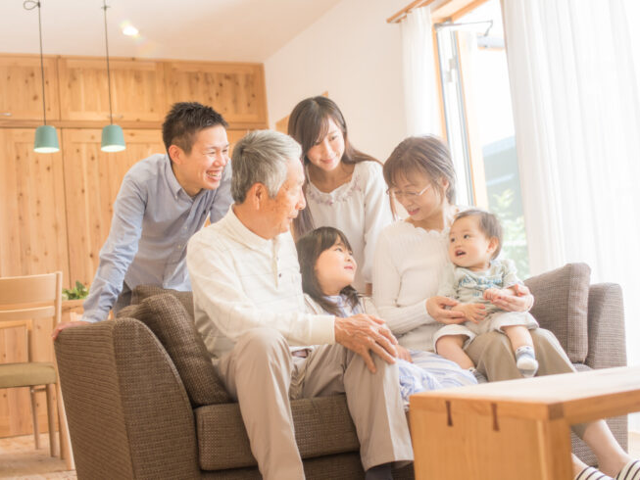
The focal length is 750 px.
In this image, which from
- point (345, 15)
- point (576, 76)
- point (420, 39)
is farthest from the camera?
point (345, 15)

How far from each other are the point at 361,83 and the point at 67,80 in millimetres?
2540

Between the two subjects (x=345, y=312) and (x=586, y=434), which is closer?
(x=586, y=434)

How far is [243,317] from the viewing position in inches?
73.2

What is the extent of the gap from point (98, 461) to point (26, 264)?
4.32 meters

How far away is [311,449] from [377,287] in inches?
30.0

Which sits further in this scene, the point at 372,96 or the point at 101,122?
the point at 101,122

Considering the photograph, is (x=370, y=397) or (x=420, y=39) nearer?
(x=370, y=397)

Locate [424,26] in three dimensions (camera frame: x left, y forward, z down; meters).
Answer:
(-0.65, 4.60, -1.32)

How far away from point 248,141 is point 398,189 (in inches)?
23.6

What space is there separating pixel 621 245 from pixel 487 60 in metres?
1.86

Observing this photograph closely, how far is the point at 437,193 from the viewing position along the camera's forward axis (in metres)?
2.45

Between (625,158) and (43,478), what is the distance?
3061 mm

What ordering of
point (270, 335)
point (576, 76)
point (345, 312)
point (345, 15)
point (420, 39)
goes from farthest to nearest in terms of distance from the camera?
point (345, 15)
point (420, 39)
point (576, 76)
point (345, 312)
point (270, 335)

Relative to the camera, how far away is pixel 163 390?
177 cm

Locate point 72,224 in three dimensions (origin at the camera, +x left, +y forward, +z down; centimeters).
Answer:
(202, 610, -12)

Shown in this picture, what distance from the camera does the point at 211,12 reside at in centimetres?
563

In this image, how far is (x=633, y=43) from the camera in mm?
3443

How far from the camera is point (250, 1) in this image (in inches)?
215

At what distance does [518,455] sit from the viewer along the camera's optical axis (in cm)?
110

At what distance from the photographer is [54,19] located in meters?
5.47

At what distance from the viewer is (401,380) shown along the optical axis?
1.86m

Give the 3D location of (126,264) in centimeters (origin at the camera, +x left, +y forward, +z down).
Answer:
(66, 255, 9)
